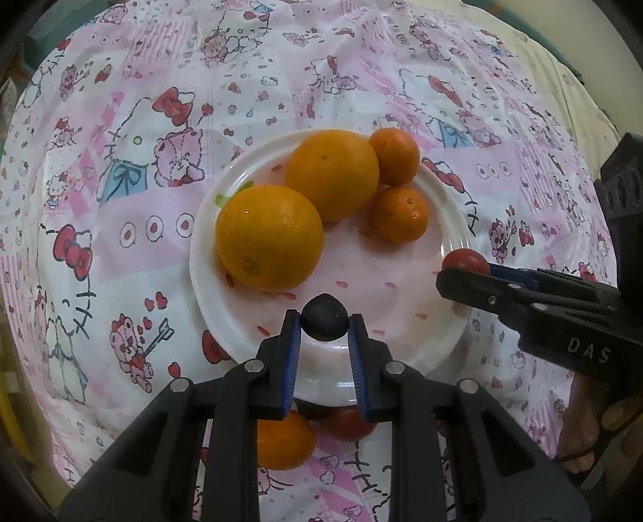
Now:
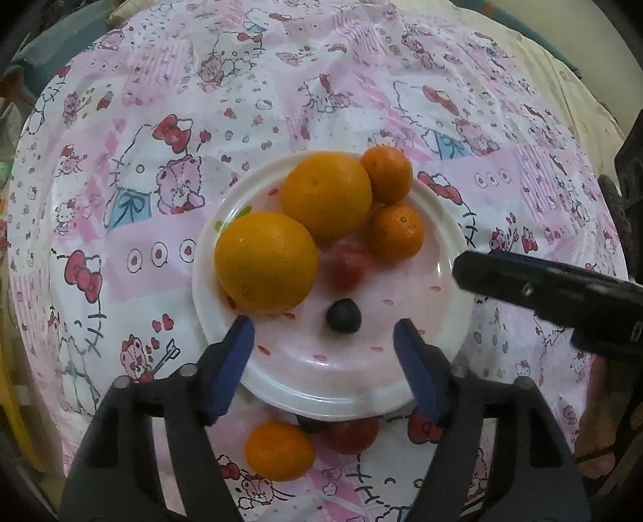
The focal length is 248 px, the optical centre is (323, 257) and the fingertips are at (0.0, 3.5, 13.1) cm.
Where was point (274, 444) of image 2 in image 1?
[272, 431]
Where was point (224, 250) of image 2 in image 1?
[228, 221]
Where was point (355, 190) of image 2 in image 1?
[365, 168]
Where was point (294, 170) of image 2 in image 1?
[302, 145]
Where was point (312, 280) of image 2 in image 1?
[317, 257]
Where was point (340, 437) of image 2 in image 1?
[340, 423]
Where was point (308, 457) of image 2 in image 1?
[307, 444]
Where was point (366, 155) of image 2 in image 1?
[374, 136]
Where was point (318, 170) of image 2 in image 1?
[326, 146]
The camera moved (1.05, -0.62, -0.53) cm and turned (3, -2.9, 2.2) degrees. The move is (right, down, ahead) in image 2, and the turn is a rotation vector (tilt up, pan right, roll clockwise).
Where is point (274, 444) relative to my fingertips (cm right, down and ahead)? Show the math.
Same point in image 1: (272, 431)
Lens distortion: too large to triangulate
Depth: about 10.9 cm
Right of the camera: about -2.7 cm
Down from the camera: about 10.5 cm
From the fingertips = (right, down, depth) - fingertips = (-2.7, 10.5, 10.9) - (0.0, 3.5, 13.1) = (-2.7, 7.0, -2.2) cm
Is that point where the fingertips would close? no
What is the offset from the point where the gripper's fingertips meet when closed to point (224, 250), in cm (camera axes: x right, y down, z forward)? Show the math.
Same point in image 1: (228, 221)
Lens distortion: small
Corrected for the turn = (228, 221) rotated by (-3, 2.9, -2.2) degrees = (242, 238)
Shift in x = 242 - 224 = 18 px
Pixels from centre = 242 - 323 = -81 px
Depth = (focal length * move right - pixels from centre * move ahead) / shift = (248 * 1.05 - (-81) * (-0.53)) / 18 = (260.4 - 42.93) / 18 = 217.47 / 18 = 12.1 cm
Right of the camera: about -5.1 cm
Down from the camera: about -0.4 cm
From the fingertips = (right, down, depth) - fingertips = (-5.1, -0.4, 12.1) - (0.0, 3.5, 13.1) = (-5.1, -3.9, -1.0) cm
Is that point where the fingertips would close? no
